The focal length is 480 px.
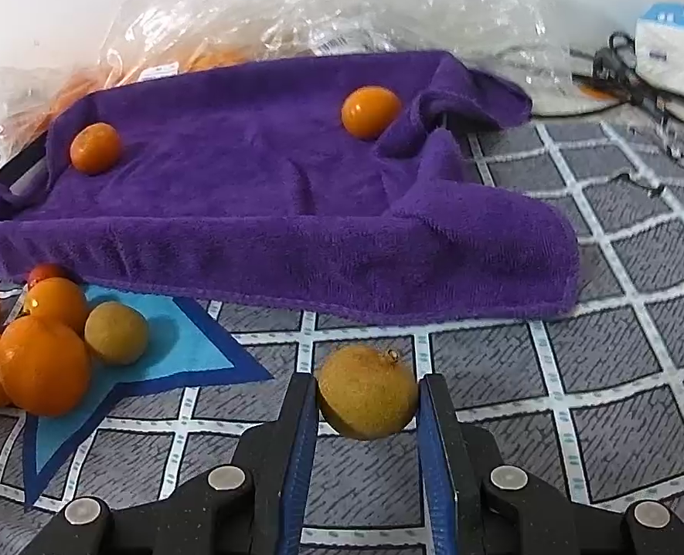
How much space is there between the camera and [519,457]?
12.6 cm

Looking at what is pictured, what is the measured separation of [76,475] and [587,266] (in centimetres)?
21.4

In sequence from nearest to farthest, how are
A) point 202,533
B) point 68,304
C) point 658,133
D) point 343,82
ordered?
point 202,533, point 68,304, point 658,133, point 343,82

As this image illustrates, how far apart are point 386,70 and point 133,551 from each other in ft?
1.025

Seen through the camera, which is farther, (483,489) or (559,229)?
(559,229)

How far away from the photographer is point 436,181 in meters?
0.179

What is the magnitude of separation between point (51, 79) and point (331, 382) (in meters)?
0.489

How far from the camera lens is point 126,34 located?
0.402 m

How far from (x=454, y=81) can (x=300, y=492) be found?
0.251m

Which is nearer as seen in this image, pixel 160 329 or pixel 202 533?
pixel 202 533

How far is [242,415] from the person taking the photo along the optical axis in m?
0.157

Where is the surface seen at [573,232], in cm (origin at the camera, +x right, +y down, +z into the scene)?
(8.4, -1.6, 15.9)

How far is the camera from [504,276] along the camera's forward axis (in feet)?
0.532

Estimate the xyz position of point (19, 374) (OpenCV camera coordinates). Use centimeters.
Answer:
(-12.0, 3.7, 14.6)

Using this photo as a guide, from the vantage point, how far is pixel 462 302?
0.168 m

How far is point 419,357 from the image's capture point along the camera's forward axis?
0.533 feet

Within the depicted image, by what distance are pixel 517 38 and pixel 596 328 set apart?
302 mm

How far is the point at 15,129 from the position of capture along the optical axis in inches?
13.98

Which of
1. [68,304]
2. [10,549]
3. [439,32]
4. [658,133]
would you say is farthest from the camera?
[439,32]

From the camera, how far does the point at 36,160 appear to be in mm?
325

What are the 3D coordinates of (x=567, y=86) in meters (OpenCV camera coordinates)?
(0.169, -0.144, 0.309)

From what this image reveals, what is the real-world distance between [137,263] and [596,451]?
0.193 metres

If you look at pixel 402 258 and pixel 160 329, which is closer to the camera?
pixel 402 258
